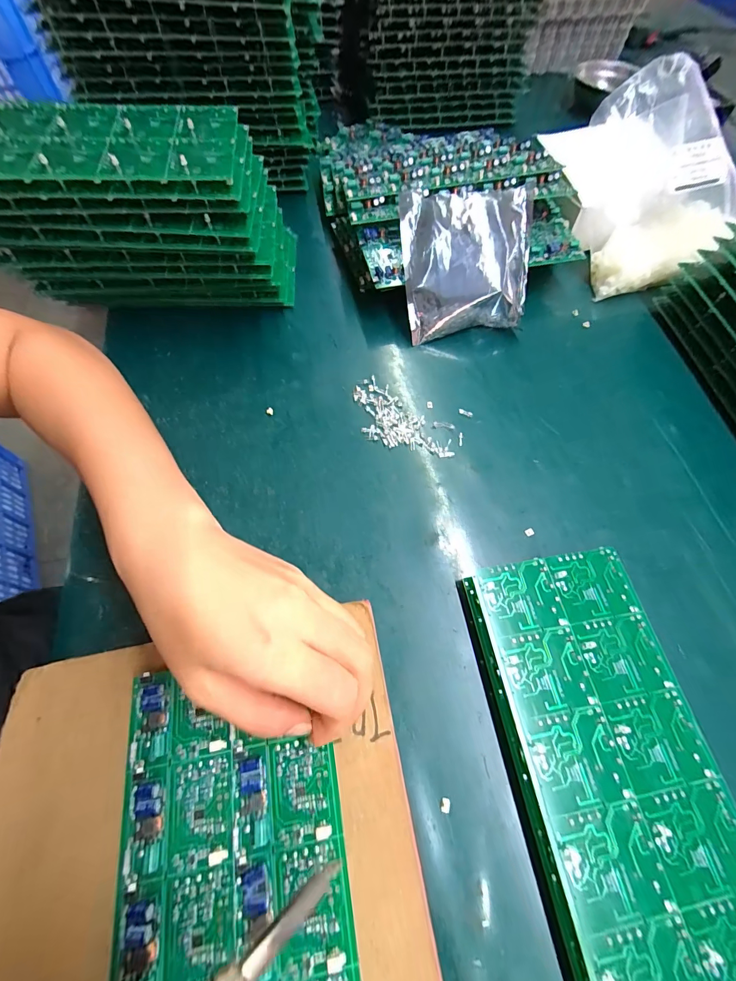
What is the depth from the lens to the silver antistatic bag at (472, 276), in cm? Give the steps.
Edge pixels: (415, 192), (415, 346)
True span parallel to the image plane ≈ 14.5 cm
Span in pixels = 346 - 192 = 154 px
Focal length ≈ 390 px
Distance = focal length * true span / span in pixels = 390 * 14.5 / 154 = 36.7 cm
